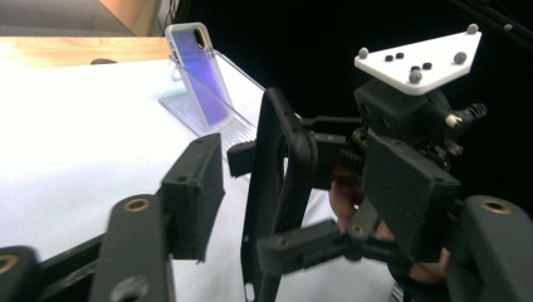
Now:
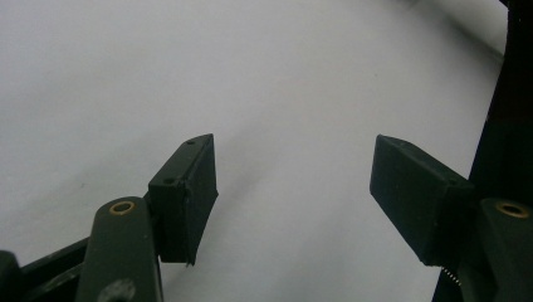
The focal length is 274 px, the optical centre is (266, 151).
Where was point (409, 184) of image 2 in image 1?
on the gripper
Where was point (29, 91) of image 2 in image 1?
out of view
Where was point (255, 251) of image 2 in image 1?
out of view
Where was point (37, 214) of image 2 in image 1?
out of view
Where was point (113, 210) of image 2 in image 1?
on the gripper
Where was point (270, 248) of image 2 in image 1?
out of view
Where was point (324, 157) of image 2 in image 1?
out of view
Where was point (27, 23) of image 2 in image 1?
out of view
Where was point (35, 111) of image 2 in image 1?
out of view
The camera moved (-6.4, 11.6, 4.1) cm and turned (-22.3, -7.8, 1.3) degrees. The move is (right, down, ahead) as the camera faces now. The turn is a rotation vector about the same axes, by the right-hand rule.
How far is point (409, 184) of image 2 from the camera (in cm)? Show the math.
Match in image 1: it moves with the camera, so can't triangulate
Estimated depth: about 8.3 cm
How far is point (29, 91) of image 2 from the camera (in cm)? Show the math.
Match in image 1: out of view, so can't triangulate
Estimated depth: about 13.7 cm
